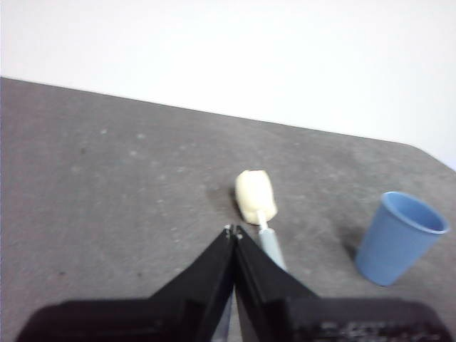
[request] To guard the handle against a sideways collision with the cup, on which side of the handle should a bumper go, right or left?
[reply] Right.
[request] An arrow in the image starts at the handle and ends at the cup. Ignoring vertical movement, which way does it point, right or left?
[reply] Right.
